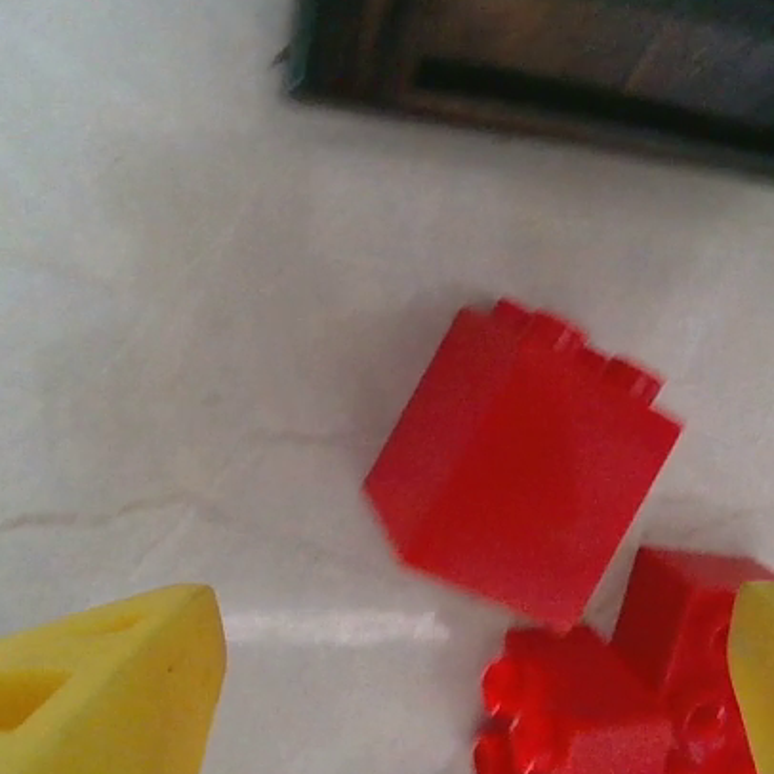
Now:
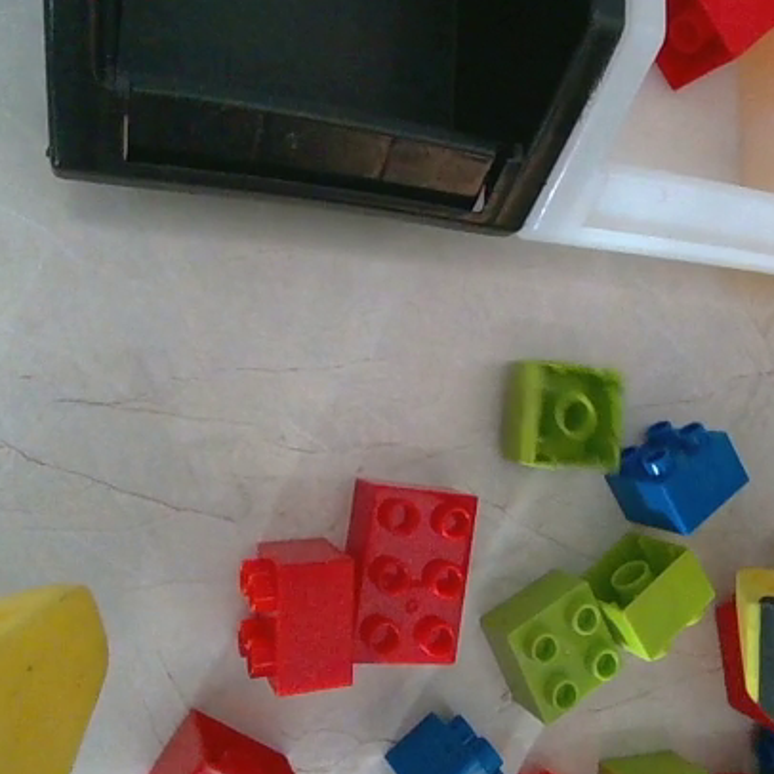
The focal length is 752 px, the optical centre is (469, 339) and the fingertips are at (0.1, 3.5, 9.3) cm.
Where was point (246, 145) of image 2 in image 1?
[623, 70]
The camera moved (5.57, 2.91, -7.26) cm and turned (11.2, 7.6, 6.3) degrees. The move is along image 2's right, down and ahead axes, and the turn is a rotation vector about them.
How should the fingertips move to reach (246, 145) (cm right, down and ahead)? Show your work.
In image 1: (623, 70)
Lens distortion: small
Corrected for the turn = (623, 70) rotated by (-11.2, -7.6, -6.3) degrees = (496, 221)
Shift in x = 496 − 246 = 250 px
Pixels from centre = 496 − 469 = 27 px
Depth = (focal length × move right − pixels from centre × move ahead) ÷ shift = (752 × 5.57 − 27 × (-7.26)) ÷ 250 = (4188.64 − (-196.02)) ÷ 250 = 4384.66 ÷ 250 = 17.5 cm
Right of the camera = (x − centre x) × depth ÷ focal length = (246 − 469) × 17.5 ÷ 752 = -5.2 cm
Down from the camera = (y − centre y) × depth ÷ focal length = (145 − 339) × 17.5 ÷ 752 = -4.5 cm
From the fingertips = (right, down, depth) − fingertips = (-5.2, -4.5, 17.5) − (0.1, 3.5, 9.3) = (-5.3, -8.0, 8.2) cm
Between the fingers? no
